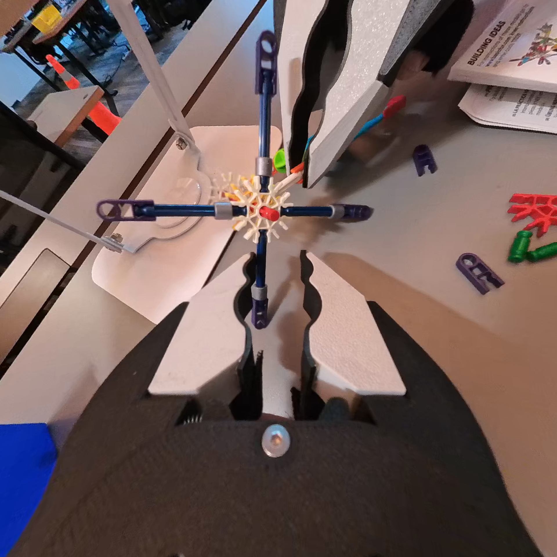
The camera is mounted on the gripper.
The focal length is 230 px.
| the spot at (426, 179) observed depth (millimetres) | 163 |
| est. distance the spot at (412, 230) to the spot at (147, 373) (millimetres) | 165 |
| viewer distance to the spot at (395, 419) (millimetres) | 56 |
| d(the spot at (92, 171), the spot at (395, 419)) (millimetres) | 503 |
